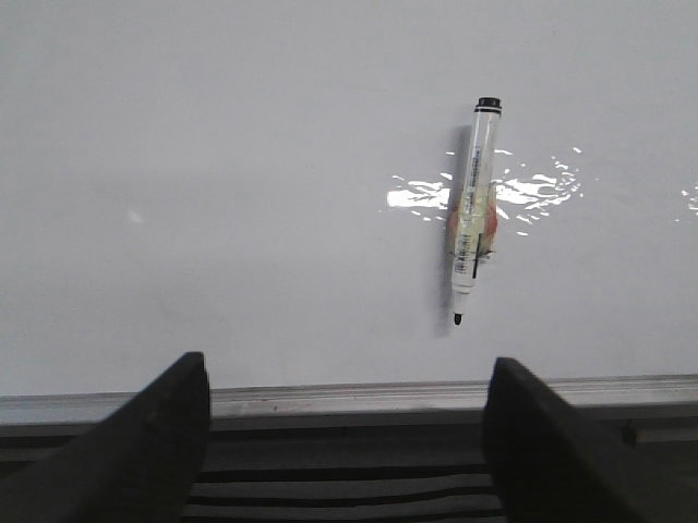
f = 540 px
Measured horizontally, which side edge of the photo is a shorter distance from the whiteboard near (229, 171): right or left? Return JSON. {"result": "left"}
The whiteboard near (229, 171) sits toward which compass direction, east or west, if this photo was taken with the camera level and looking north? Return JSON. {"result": "west"}
